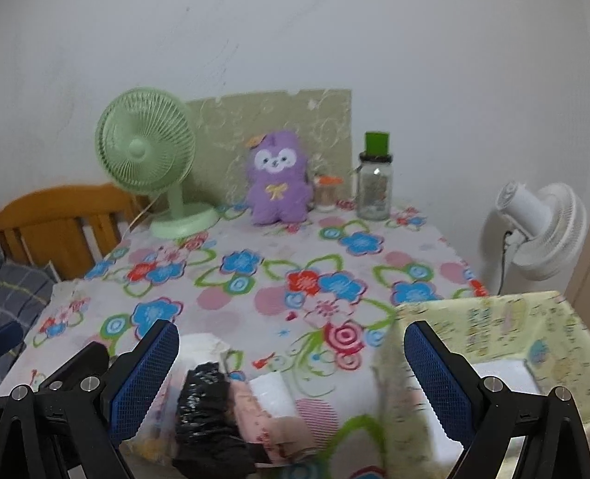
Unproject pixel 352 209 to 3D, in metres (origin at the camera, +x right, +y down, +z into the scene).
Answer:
(0.137, -0.071, 0.663)

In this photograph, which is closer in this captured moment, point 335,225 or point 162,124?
point 162,124

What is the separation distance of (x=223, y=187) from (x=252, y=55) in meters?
0.35

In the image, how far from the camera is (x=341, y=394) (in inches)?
9.74

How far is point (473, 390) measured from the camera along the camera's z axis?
0.06m

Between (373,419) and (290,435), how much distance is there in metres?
0.08

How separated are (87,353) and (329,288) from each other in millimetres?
333

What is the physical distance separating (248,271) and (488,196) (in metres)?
0.72

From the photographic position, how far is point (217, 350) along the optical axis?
27.6 centimetres

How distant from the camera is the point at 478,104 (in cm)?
59.0

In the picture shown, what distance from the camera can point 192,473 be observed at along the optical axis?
135 millimetres

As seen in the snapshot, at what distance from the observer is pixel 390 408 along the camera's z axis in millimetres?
183

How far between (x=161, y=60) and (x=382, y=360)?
77.2cm

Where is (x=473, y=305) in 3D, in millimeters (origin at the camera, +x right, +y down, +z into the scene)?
(156, 57, 209)

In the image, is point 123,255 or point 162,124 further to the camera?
point 123,255

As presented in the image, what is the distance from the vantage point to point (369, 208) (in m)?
0.59

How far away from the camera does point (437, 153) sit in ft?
2.17

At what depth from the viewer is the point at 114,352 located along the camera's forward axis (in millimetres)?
292

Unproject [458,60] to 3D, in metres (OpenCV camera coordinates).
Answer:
(0.422, -0.462, 0.541)

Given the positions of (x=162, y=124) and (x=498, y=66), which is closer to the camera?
(x=162, y=124)

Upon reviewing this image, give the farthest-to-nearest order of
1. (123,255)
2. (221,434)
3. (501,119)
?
(501,119) > (123,255) > (221,434)

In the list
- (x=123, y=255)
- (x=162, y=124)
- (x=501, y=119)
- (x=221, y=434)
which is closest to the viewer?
(x=221, y=434)

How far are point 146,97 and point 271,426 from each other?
0.53 meters
